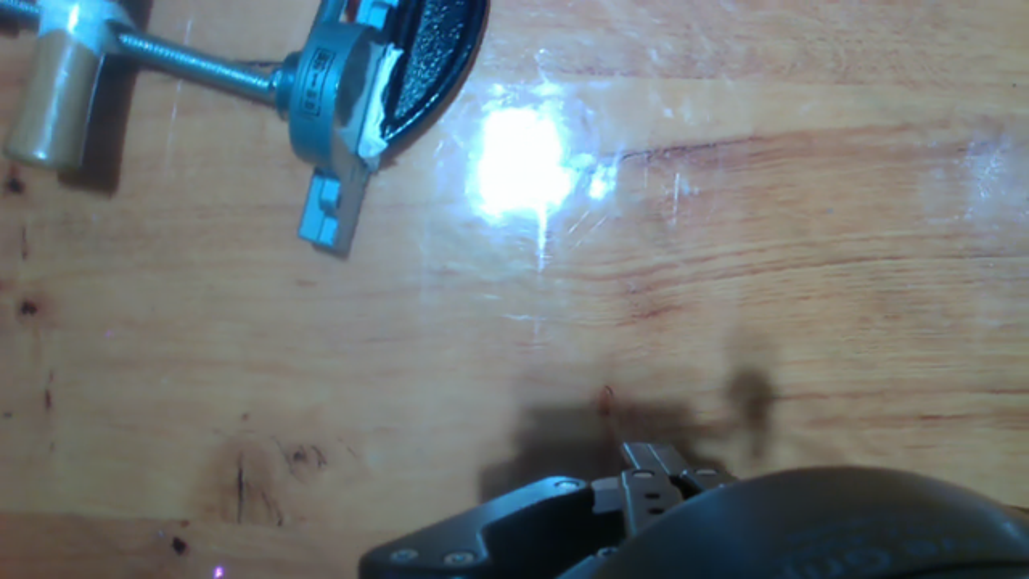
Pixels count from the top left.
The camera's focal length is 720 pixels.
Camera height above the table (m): 0.425
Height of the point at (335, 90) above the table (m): 0.089
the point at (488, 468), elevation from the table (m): 0.000
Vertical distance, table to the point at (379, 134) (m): 0.030
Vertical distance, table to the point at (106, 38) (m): 0.037
